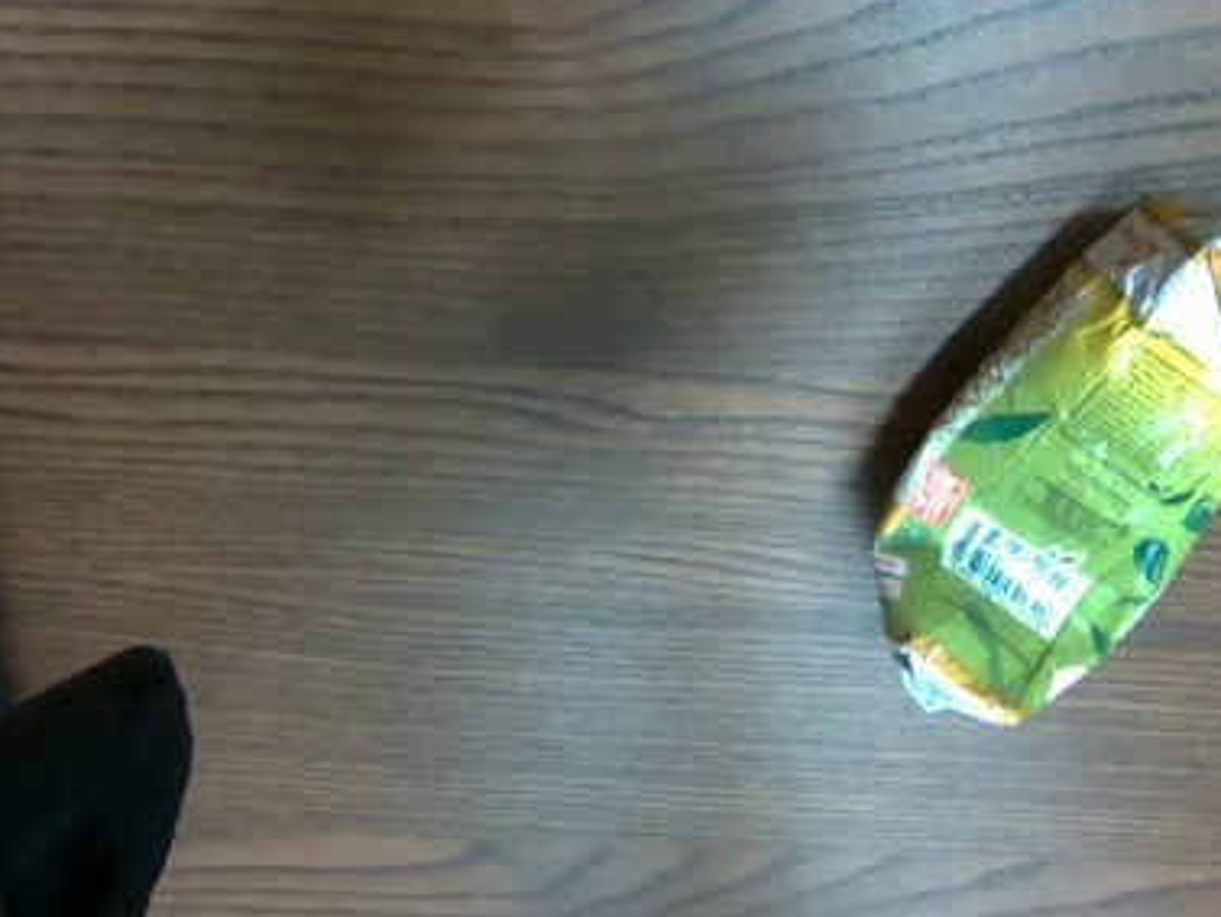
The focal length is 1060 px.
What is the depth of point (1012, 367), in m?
0.256
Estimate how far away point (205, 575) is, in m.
0.307
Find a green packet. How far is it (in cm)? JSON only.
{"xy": [1076, 468], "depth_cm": 24.7}
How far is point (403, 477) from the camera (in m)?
0.297
